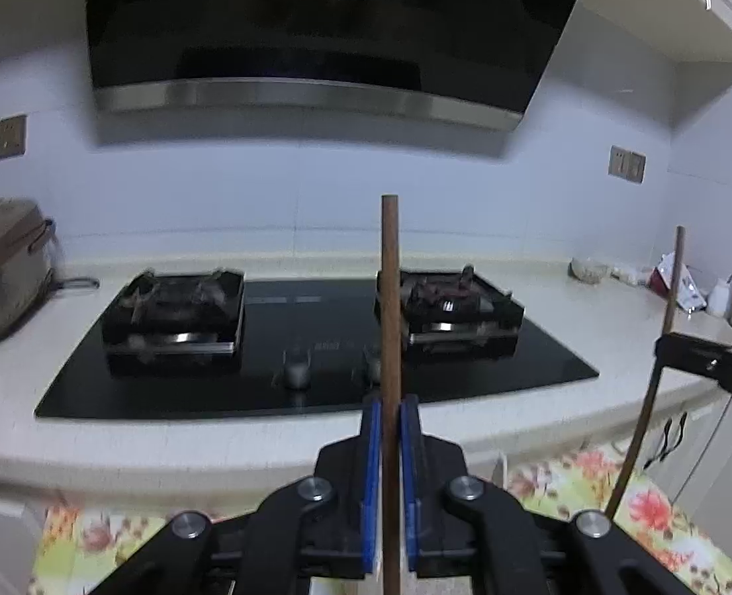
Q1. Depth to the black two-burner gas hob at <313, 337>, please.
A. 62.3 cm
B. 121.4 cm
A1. A

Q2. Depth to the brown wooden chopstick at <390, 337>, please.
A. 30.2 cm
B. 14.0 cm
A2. B

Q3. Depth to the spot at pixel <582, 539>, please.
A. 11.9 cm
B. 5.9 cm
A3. B

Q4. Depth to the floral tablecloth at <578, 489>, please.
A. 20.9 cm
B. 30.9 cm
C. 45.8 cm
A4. C

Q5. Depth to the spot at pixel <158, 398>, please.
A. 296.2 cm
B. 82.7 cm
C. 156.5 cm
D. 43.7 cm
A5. D

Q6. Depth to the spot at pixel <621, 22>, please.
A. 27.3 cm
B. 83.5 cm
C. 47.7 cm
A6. B

